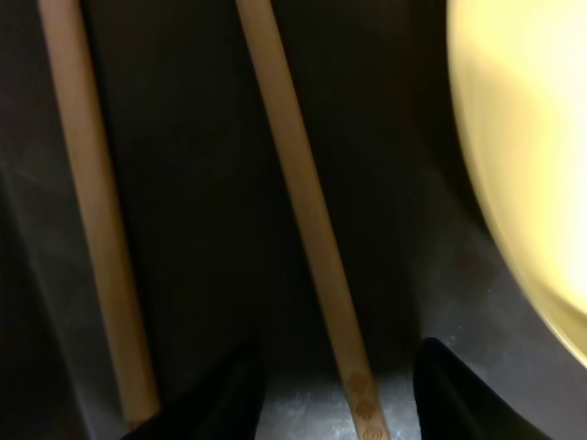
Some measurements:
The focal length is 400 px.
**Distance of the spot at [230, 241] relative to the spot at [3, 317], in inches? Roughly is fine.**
2in

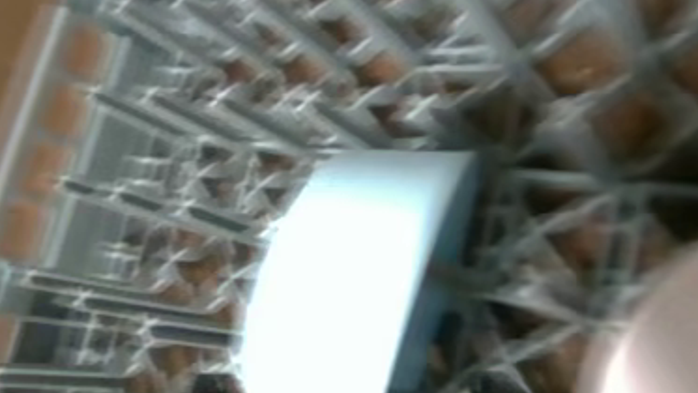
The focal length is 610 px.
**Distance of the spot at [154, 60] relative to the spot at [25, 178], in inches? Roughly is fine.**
5in

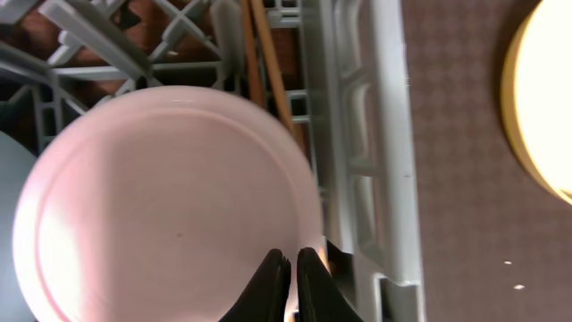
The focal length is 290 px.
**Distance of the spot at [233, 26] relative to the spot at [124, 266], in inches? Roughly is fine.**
6in

